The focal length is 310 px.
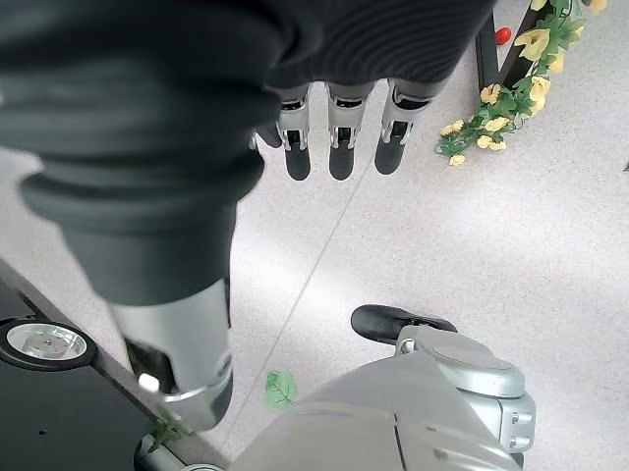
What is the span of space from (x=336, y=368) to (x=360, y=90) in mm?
571

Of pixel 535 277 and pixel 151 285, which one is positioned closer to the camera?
pixel 151 285

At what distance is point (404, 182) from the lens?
63.4cm

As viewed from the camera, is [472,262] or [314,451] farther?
[472,262]

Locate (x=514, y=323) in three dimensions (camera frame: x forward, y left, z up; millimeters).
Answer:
(545, -378, -128)

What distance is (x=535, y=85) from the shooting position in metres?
0.425

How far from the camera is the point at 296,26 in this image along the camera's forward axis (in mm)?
60

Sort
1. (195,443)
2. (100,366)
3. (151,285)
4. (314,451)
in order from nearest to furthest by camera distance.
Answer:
(151,285)
(314,451)
(195,443)
(100,366)

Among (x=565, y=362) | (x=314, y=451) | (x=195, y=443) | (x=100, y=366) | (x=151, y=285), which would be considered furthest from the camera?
(x=100, y=366)

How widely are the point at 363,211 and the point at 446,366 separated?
419 millimetres

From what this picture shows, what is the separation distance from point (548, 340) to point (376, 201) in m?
0.384

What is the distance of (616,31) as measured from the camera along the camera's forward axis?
55.3 cm

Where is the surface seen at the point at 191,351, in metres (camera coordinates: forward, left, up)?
(0.072, 0.025, -0.024)

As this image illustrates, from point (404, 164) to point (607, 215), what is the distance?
13.83 inches

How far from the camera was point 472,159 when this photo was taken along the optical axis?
60.2 centimetres

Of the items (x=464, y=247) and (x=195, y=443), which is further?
(x=195, y=443)

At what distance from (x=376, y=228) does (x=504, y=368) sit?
39.3 cm

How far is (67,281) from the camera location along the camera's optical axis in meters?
0.848

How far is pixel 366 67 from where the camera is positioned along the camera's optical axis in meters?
0.085

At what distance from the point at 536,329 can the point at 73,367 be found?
0.932 m

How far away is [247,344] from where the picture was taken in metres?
0.671

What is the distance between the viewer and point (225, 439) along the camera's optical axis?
0.647m

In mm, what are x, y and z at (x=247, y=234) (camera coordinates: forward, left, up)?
(716, 121, 38)
